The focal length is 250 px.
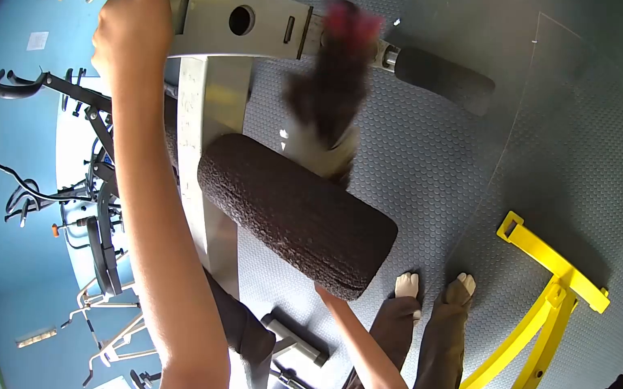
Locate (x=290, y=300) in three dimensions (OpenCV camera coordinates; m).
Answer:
(-0.109, 0.522, 1.156)

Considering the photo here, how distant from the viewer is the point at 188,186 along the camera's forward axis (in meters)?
0.237

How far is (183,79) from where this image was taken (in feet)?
0.608

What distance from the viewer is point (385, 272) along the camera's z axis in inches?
33.76

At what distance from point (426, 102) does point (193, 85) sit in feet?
2.435

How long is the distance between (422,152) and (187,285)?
0.769 metres

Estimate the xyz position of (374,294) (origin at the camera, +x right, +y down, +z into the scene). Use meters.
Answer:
(0.240, 0.388, 0.892)

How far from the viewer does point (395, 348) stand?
2.167ft

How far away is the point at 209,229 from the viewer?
0.255 metres

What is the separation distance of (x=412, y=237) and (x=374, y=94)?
0.511 metres

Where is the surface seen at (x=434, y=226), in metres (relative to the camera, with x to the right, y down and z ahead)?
(0.404, 0.105, 0.752)

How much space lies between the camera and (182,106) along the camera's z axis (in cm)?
19.7

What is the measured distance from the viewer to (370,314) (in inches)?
36.13

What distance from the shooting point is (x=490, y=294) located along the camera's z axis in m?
0.663

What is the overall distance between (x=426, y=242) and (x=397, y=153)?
318 mm

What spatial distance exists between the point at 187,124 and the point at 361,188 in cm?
72.6

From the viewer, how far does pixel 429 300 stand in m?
0.788
